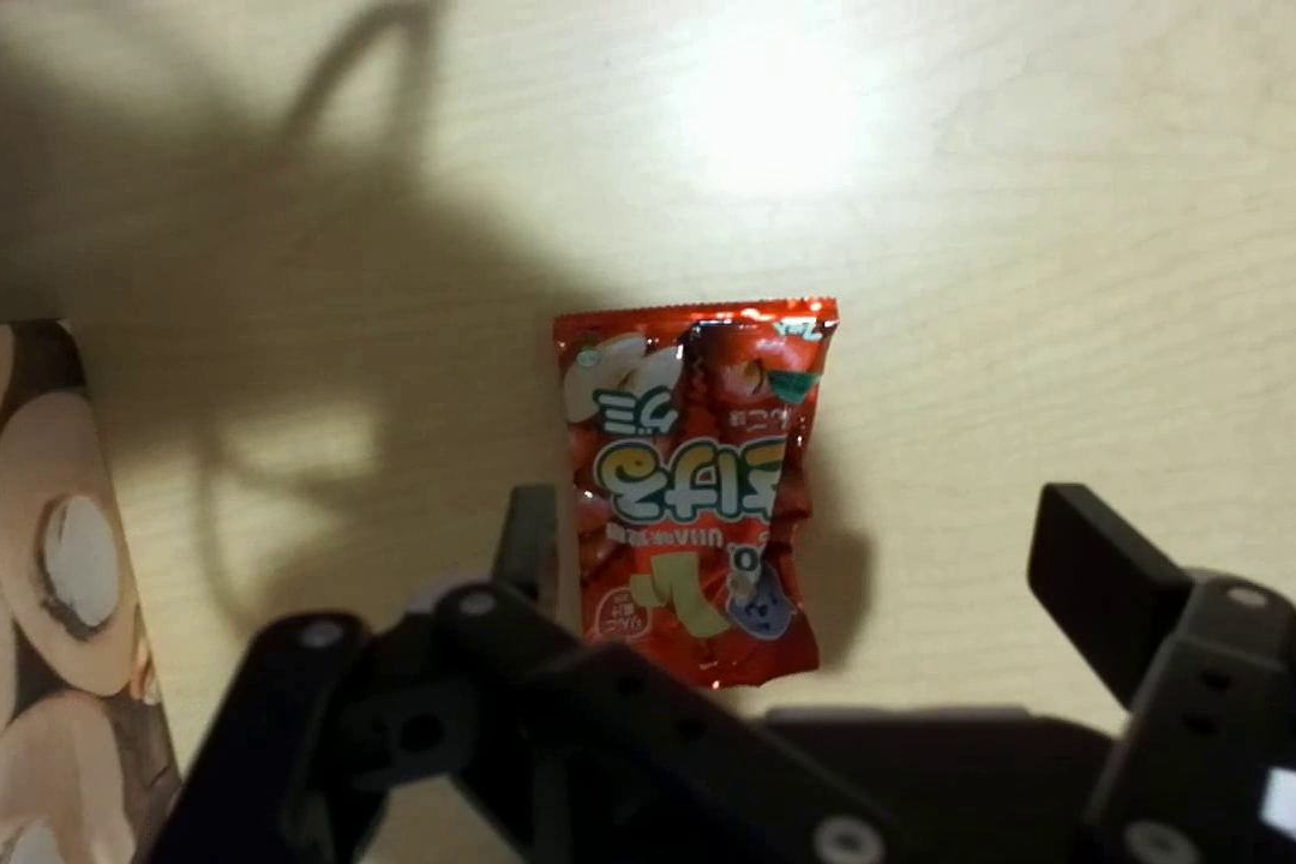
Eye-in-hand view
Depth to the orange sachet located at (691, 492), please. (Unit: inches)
roughly 13.0in

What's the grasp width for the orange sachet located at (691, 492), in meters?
roughly 0.090m

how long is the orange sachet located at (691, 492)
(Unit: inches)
roughly 5.9in

